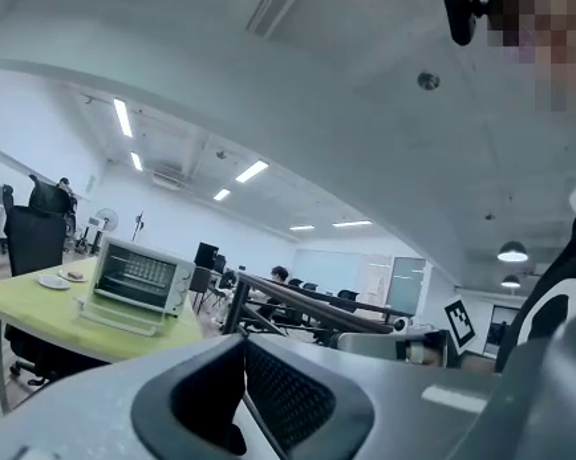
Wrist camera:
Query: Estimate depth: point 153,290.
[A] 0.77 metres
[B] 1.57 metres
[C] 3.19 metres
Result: [A] 0.77 metres
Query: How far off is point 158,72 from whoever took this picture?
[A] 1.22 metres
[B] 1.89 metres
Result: [A] 1.22 metres
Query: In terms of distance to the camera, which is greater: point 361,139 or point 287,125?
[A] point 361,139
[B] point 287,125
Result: [A] point 361,139
